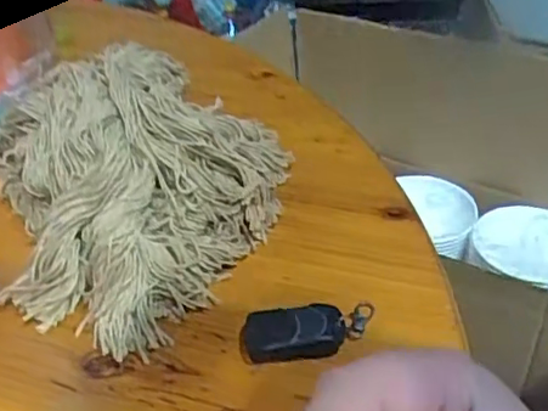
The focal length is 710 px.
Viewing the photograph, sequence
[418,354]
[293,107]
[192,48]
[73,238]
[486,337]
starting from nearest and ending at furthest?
[418,354] → [73,238] → [486,337] → [293,107] → [192,48]

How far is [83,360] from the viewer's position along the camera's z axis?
436mm

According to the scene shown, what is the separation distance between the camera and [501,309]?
1.929 feet

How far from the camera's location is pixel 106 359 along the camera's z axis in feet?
1.430

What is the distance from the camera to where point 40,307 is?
456 mm

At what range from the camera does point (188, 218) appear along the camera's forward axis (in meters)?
0.491

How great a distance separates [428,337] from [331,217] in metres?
0.133

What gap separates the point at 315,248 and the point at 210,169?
9.8 cm

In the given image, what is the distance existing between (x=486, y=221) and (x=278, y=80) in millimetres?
444

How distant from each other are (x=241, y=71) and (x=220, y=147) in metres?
0.235

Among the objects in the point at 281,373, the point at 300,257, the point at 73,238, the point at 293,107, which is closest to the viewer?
the point at 281,373

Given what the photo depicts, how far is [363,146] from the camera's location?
2.027 ft

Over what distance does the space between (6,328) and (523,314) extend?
398 millimetres

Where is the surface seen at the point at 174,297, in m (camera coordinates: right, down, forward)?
(-0.065, 0.060, 0.464)

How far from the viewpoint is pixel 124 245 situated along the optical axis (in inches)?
17.65

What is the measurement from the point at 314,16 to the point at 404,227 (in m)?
0.504

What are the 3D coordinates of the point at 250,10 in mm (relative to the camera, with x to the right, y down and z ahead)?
(-74, -629, 2282)

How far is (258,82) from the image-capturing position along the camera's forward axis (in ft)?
2.297

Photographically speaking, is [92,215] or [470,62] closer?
[92,215]

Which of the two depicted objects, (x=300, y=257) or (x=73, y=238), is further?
(x=300, y=257)

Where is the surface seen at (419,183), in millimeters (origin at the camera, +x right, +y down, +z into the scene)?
(225, -35, 1086)

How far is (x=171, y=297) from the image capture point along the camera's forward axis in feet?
1.523

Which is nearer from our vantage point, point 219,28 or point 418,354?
point 418,354
